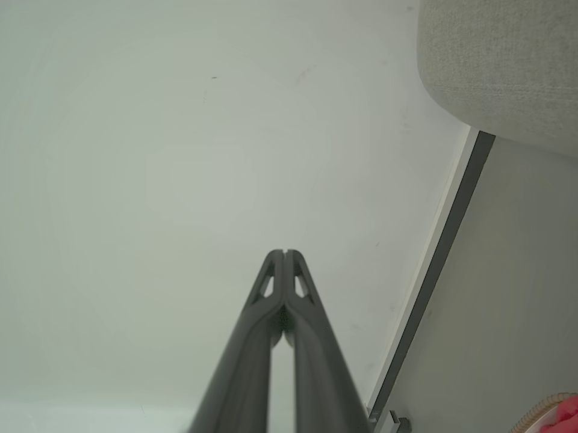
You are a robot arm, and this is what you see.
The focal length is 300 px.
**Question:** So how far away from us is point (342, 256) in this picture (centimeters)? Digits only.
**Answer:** 73

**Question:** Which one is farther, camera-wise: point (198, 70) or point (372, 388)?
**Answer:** point (372, 388)

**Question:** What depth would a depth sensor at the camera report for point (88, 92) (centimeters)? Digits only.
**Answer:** 55

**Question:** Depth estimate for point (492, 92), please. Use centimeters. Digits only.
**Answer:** 24

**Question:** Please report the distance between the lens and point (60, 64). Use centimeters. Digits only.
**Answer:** 53

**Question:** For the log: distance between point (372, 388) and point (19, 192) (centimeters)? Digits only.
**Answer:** 114

